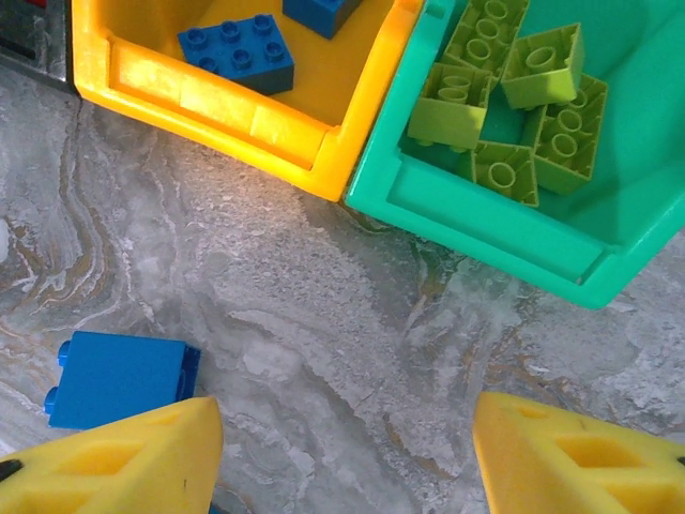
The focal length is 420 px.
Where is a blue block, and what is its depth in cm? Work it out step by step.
Location: (118, 377)
Endpoints: (62, 378), (193, 391)
Apparent span = sqrt((193 - 62)^2 + (391 - 378)^2) = 132 px
True span ≈ 4.7 cm
Depth = focal length * true span / apparent span = 420 * 4.7 / 132 = 15.0 cm
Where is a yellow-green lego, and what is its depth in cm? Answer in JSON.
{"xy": [543, 70], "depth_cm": 20.0}
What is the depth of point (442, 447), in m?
0.180
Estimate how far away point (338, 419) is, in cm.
17.8
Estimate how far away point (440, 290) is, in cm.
20.1
